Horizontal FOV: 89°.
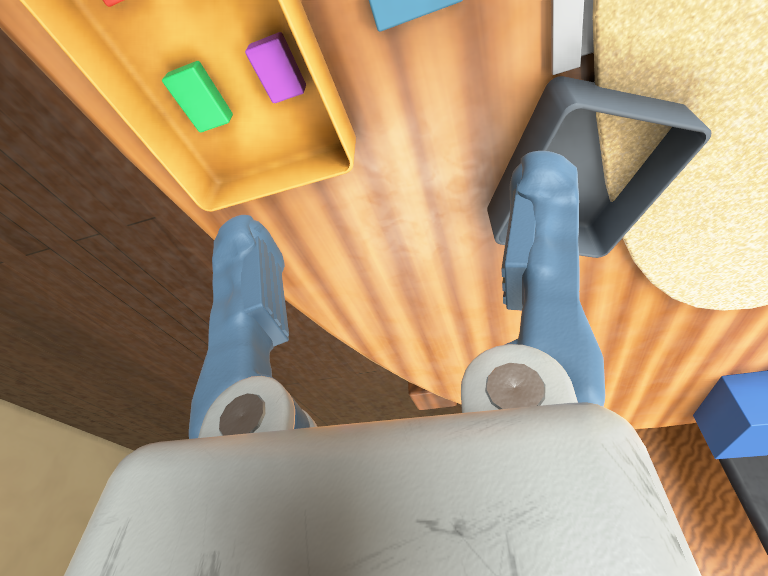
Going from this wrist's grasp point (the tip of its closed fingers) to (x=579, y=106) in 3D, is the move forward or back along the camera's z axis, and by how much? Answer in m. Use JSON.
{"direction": "forward", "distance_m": 0.153}

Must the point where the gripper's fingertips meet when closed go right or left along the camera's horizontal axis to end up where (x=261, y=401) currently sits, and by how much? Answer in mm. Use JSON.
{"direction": "left", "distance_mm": 24}

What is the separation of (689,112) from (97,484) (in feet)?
13.902

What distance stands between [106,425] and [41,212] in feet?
7.649

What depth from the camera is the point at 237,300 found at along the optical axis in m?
0.098

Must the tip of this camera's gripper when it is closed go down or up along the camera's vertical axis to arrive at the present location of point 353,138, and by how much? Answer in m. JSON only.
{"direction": "up", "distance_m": 0.104}

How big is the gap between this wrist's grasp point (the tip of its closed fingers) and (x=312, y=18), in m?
0.236

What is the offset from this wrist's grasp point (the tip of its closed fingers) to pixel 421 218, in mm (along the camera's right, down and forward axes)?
(40, -52, 297)

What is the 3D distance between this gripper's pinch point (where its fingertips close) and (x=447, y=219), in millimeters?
310

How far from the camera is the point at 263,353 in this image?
97 millimetres

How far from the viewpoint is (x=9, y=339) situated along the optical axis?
2089 mm

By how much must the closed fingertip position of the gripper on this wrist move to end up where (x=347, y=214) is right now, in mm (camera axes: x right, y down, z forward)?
(-39, -55, 294)

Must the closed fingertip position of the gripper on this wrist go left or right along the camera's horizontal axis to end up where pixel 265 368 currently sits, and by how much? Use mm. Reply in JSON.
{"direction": "left", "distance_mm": 29}

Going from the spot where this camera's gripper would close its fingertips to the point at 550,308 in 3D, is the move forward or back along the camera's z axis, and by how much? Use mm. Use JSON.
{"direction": "back", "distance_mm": 46}

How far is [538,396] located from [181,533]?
53 mm

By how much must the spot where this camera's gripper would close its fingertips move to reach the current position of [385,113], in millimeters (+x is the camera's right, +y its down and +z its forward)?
(1, -125, 209)

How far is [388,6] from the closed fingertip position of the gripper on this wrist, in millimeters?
214

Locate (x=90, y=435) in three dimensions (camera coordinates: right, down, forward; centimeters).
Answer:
(-241.1, 121.2, 320.6)

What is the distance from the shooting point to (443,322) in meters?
0.569

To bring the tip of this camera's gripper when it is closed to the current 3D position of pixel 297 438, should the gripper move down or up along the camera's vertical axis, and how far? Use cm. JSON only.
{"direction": "down", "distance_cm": 4.3}
